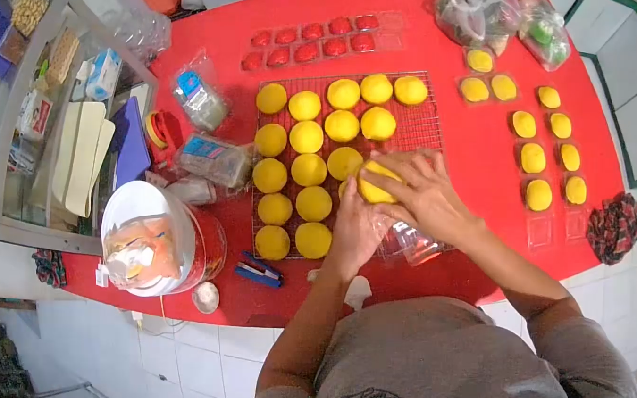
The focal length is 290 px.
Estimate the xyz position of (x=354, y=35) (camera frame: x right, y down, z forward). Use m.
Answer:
(0.079, -0.405, 0.638)

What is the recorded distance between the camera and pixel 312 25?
2.169ft

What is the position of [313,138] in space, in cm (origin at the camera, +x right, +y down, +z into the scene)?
(-1.1, -12.1, 57.9)

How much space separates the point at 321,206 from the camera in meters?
0.56

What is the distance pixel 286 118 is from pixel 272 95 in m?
0.06

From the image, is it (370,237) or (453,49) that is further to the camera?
(453,49)

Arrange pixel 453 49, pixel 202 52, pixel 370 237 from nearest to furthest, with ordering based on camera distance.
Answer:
pixel 370 237, pixel 453 49, pixel 202 52

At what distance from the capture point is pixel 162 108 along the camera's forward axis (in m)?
0.69

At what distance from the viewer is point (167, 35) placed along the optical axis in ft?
2.51

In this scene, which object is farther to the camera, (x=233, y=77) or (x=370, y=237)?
(x=233, y=77)

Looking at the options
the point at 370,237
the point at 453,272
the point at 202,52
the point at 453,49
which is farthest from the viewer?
the point at 202,52

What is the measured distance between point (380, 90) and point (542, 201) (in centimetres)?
42.7

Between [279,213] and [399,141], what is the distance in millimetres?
283

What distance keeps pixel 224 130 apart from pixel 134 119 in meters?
0.31

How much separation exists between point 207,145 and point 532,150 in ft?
2.25

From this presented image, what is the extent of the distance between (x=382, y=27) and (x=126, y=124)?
75.5cm

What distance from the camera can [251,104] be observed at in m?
0.64

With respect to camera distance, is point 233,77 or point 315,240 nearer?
point 315,240

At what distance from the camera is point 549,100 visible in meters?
0.51

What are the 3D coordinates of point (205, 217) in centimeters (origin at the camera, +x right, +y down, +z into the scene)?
(-24.7, 4.4, 60.0)

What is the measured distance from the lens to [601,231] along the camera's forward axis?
445 mm

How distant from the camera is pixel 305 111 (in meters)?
0.59

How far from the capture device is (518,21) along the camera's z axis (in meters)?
0.52
